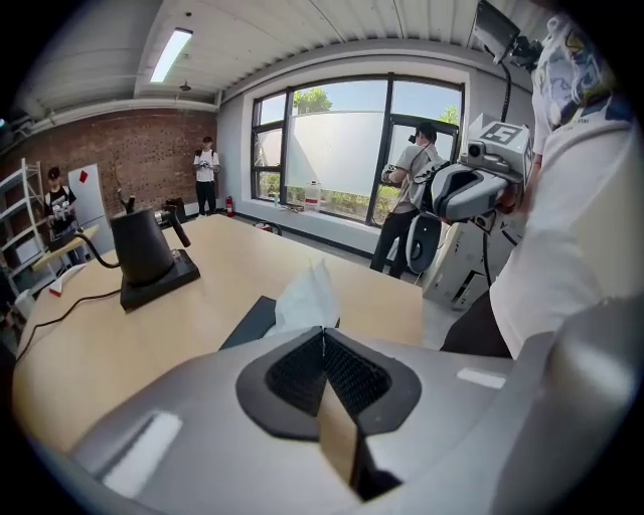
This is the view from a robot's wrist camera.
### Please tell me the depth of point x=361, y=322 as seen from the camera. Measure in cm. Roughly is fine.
26 cm

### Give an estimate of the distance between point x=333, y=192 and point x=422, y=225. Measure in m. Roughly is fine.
2.31 m

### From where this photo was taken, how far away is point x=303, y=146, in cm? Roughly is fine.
220 cm

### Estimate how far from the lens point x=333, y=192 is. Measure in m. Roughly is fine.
2.30 m

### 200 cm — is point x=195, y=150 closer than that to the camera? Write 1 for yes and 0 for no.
0

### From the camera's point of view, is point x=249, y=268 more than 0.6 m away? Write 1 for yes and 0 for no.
0

